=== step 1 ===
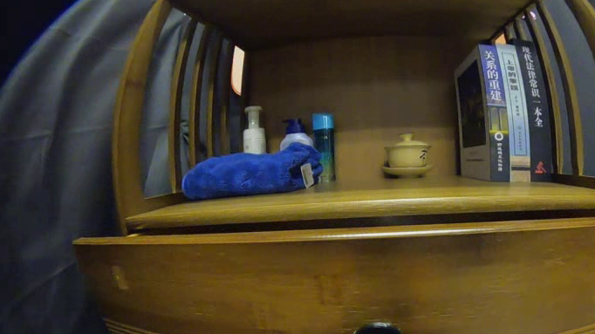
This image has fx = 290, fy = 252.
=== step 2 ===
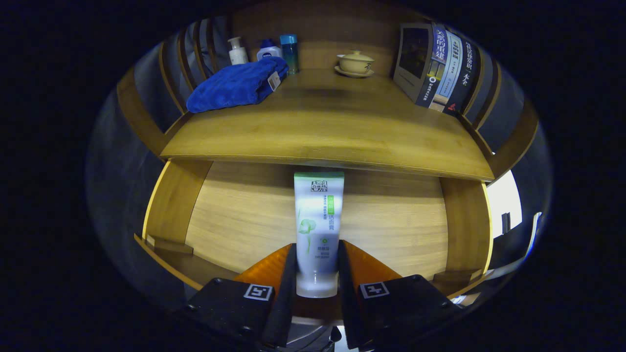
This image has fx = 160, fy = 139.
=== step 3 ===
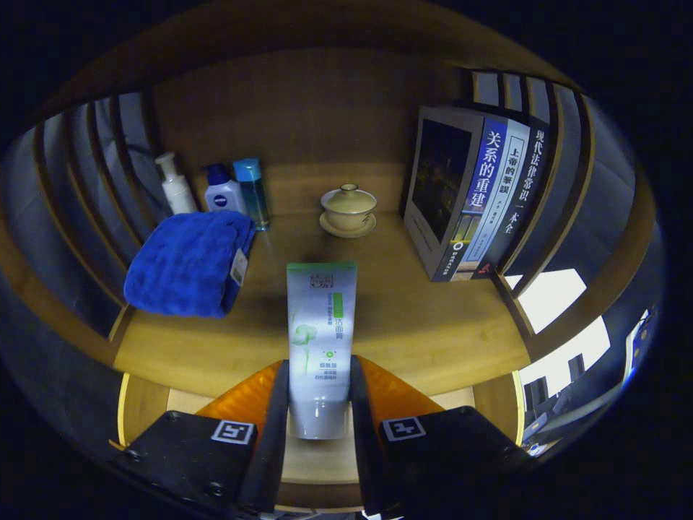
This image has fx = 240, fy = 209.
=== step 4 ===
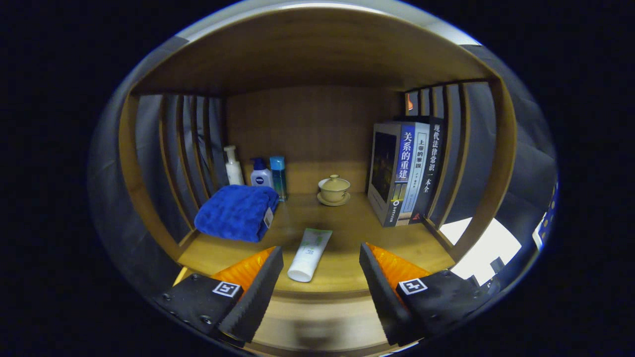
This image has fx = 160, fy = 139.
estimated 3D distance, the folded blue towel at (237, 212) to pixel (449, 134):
48.3 cm.
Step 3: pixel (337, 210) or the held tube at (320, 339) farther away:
Pixel (337, 210).
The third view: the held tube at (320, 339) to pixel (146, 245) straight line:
32.6 cm.
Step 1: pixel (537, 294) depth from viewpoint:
11.3 cm.
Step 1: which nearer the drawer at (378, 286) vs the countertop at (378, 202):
The drawer.
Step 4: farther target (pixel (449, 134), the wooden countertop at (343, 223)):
The wooden countertop at (343, 223).
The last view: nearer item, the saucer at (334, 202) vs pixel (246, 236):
Pixel (246, 236).
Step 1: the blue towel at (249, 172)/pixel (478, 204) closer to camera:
Pixel (478, 204).
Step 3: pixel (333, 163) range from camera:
37.7 cm.
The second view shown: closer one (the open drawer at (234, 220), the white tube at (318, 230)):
The white tube.
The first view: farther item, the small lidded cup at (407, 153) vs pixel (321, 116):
Pixel (321, 116).
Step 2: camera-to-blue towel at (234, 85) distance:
17.5 cm.
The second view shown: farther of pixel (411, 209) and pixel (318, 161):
Pixel (411, 209).
